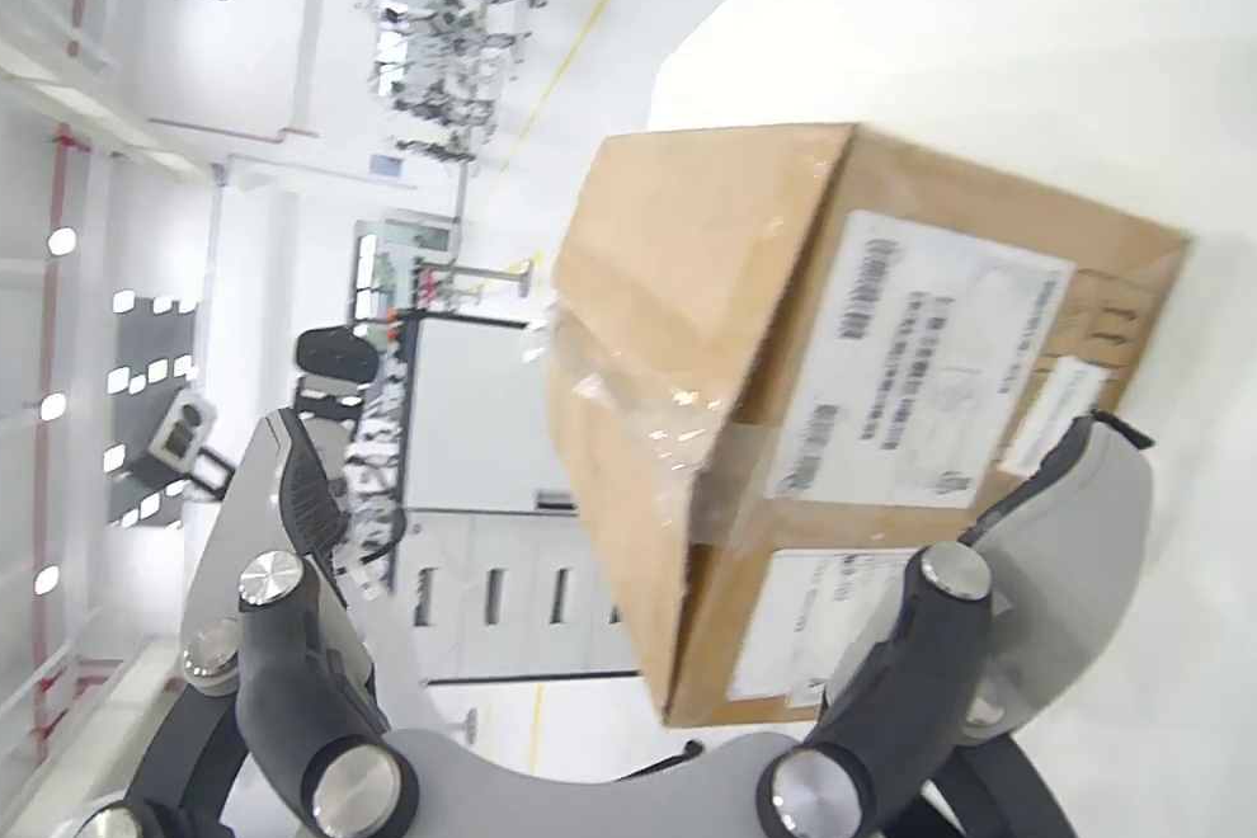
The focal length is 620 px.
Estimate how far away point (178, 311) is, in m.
5.473
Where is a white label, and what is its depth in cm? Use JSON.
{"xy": [930, 325], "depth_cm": 21.7}
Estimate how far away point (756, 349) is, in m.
0.206
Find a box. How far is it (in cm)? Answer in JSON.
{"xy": [817, 344], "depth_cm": 20.7}
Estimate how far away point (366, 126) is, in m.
5.687
